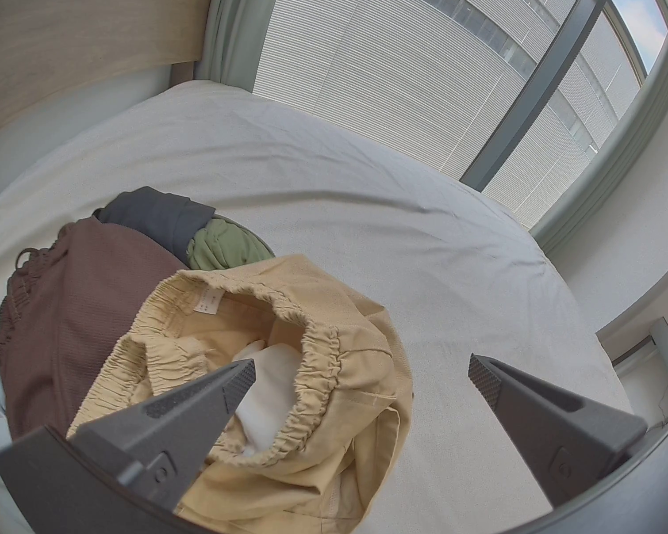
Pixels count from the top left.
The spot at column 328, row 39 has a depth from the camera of 729 mm.
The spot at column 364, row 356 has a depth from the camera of 141 mm.
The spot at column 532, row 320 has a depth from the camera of 472 mm.
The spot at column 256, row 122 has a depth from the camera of 608 mm.
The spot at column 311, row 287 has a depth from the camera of 202 mm.
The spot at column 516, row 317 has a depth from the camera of 452 mm.
